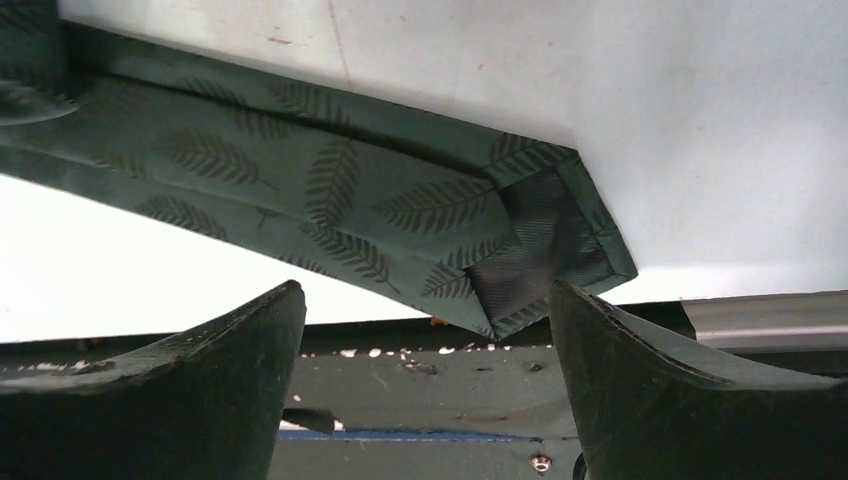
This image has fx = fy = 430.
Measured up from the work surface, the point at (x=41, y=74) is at 1.7 centimetres.
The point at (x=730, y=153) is 0.0 centimetres above the work surface.
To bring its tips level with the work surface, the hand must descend 1.7 centimetres.
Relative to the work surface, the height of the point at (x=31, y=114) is 1.8 centimetres.
